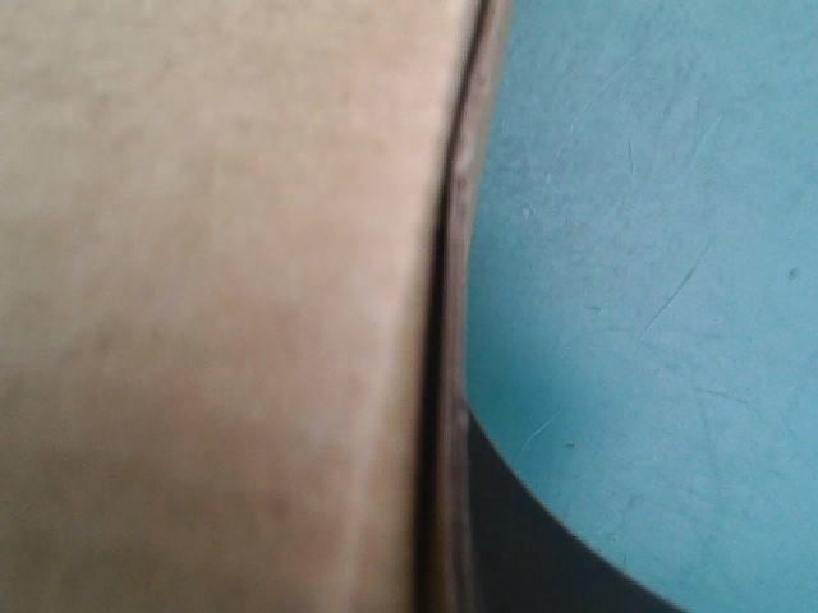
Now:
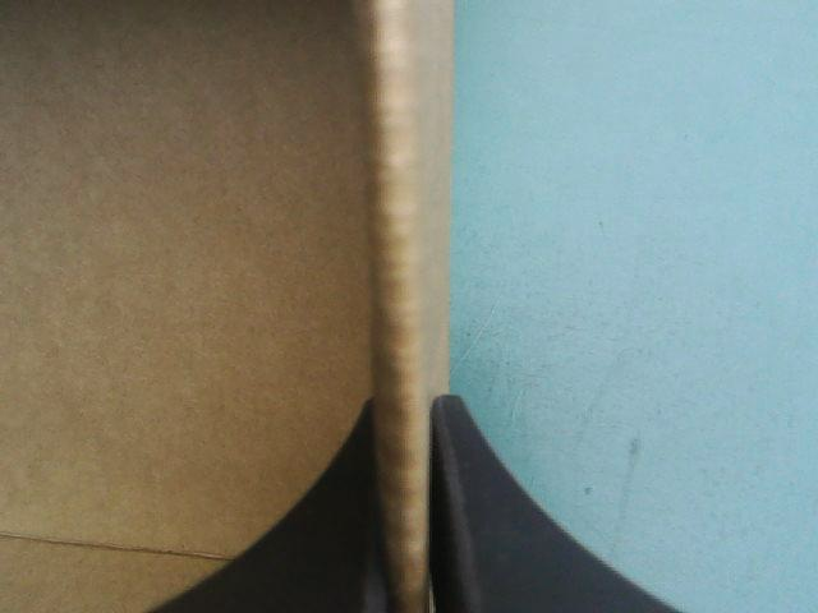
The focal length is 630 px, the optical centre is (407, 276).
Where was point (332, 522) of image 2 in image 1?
on the gripper
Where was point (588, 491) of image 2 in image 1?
[792, 273]
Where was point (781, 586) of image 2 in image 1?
out of view
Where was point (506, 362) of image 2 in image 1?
[701, 62]
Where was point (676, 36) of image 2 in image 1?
out of view
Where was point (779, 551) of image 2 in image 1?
out of view
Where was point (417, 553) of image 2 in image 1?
moved
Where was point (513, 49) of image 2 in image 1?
out of view
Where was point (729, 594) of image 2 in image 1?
out of view
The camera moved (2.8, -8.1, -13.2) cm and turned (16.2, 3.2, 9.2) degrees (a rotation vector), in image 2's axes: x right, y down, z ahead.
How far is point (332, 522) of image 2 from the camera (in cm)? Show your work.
Same point in image 1: it moves with the camera, so can't triangulate
Estimated depth ≈ 7.7 cm
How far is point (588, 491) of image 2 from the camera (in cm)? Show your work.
Same point in image 1: (792, 273)
Lens distortion: small
Corrected for the turn = (792, 273) rotated by (-16.2, -3.2, -9.2) degrees = (763, 392)
Parallax in x = 763 - 588 = 175 px
Pixels from centre = 763 - 407 = 356 px
Depth = (focal length × move right - pixels from centre × move ahead) / parallax = (630 × 2.8 - 356 × (-13.2)) / 175 = (1764 - (-4699.2)) / 175 = 6463.2 / 175 = 36.9 cm
